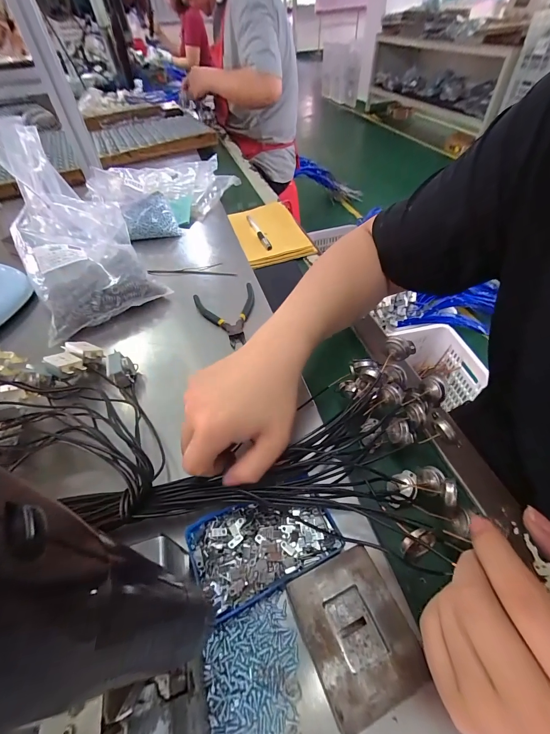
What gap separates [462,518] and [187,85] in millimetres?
1584

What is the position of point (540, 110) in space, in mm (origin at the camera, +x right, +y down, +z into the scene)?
(175, -169, 208)

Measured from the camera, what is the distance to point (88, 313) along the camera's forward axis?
1.454 ft

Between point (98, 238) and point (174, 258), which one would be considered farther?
point (174, 258)

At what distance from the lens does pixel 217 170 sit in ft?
2.579

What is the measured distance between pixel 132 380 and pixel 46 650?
32.3 cm

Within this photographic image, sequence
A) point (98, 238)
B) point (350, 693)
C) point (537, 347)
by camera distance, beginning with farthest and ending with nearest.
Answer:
1. point (98, 238)
2. point (537, 347)
3. point (350, 693)

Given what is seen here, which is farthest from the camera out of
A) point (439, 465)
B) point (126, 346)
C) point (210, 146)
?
point (210, 146)

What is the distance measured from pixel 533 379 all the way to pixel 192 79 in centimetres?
146.2

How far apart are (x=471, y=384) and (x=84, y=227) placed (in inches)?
44.13

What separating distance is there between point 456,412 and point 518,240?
16.0cm

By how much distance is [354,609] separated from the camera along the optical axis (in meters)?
0.216

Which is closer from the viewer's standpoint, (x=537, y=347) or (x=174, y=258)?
(x=537, y=347)

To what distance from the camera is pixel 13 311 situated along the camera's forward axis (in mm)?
480

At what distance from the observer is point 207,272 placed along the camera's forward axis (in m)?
0.527

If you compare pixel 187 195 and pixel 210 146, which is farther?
pixel 210 146

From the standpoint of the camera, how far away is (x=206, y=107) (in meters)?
1.251

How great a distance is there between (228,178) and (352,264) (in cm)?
59.8

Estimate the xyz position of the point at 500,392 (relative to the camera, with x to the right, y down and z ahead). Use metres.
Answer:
(0.210, 0.024, 0.295)

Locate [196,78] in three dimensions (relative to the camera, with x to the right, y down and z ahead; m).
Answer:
(-0.278, -1.020, 1.116)

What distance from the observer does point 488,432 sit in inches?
11.66

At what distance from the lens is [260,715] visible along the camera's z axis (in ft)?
0.648

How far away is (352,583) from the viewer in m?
0.219
